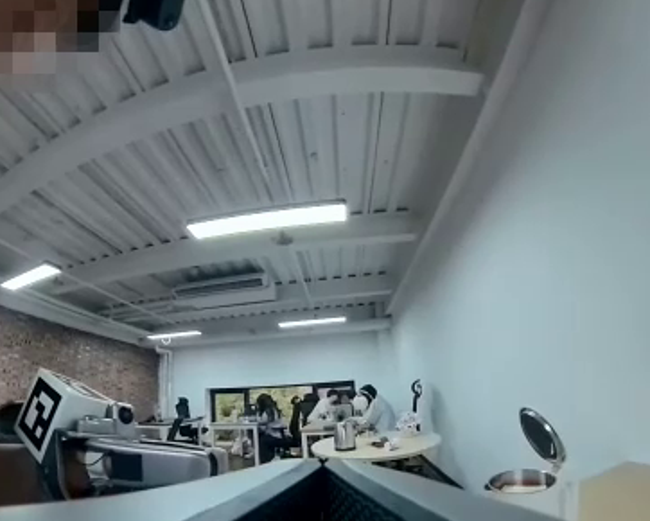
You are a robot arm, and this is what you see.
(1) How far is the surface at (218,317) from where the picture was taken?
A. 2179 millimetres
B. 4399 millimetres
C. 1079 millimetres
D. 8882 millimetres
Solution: B
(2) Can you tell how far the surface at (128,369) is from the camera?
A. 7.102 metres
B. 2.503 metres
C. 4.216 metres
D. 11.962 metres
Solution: C
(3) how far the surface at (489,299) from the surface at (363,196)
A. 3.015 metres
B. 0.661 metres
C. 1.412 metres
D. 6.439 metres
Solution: C
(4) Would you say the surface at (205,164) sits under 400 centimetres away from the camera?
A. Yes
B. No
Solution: A
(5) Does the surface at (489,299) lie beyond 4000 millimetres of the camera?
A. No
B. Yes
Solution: A
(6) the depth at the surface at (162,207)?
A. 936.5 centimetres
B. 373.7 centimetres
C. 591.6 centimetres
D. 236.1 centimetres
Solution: D
